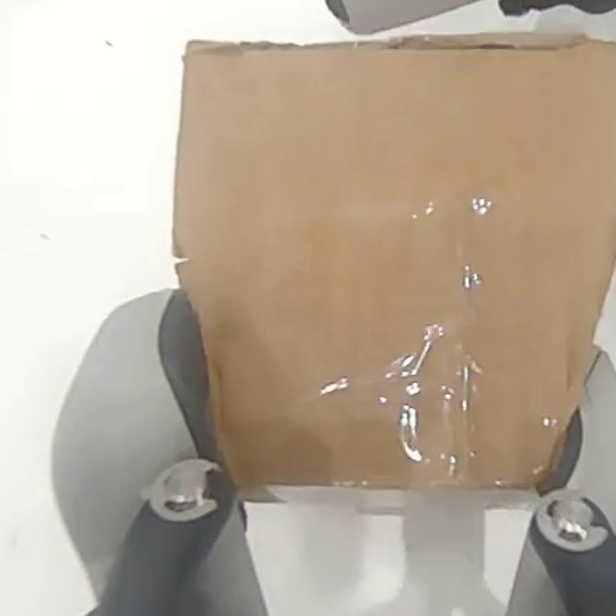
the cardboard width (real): 7.5 cm.
